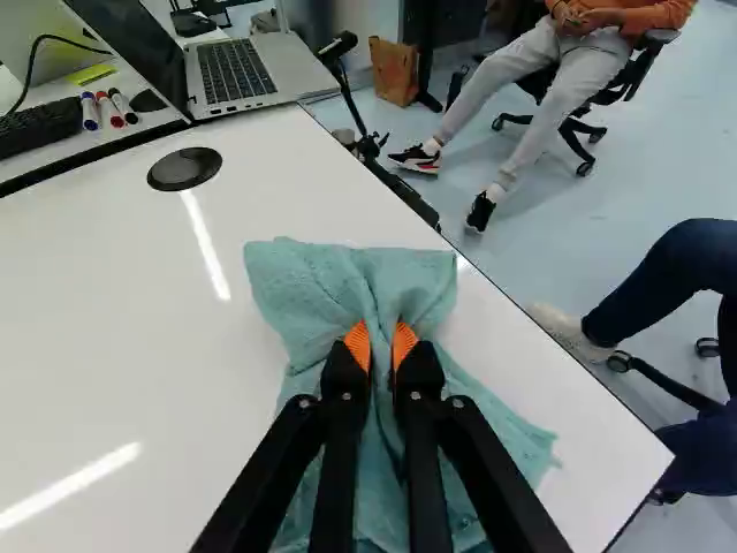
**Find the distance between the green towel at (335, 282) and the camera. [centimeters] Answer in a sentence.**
It's 17.0 cm away.

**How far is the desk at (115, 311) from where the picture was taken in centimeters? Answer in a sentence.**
I'd estimate 23.4 cm.

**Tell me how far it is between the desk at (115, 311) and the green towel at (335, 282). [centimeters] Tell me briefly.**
21.1 cm or so.

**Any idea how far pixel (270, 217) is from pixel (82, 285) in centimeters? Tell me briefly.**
Best guess: 18.0 cm.

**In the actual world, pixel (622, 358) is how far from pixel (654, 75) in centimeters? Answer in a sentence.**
They're about 307.4 cm apart.

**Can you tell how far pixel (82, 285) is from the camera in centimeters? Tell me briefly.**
Maybe 24.8 cm.

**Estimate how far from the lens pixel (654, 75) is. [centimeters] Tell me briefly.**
About 233.8 cm.

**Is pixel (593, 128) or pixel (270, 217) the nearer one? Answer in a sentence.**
It's pixel (270, 217).

